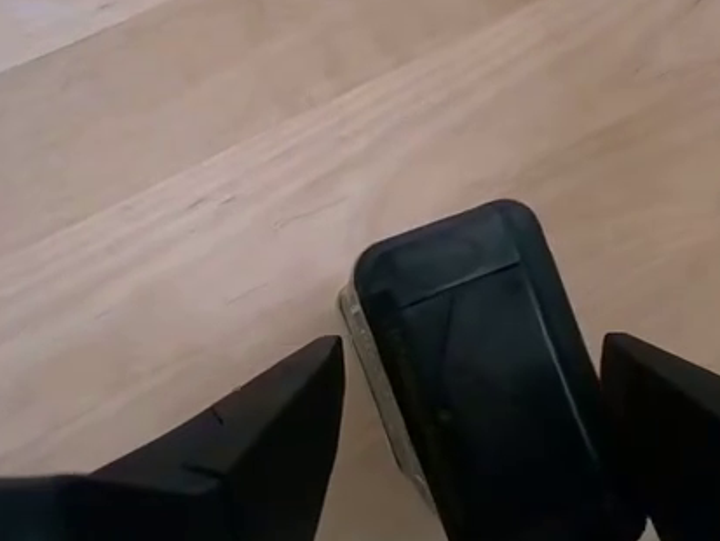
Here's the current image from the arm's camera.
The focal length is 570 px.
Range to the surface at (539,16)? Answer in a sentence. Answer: It's 0.18 meters away.
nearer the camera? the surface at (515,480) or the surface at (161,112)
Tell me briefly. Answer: The surface at (515,480).
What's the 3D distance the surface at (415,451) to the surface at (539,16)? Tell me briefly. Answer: Estimated: 0.15 meters.
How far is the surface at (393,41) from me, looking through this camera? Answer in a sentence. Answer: I'd say 0.17 meters.
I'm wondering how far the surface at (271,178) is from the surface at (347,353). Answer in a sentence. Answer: It comes to 0.05 meters.
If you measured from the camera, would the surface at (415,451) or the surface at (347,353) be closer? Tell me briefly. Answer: the surface at (415,451)
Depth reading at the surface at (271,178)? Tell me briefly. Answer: Depth: 0.17 meters.
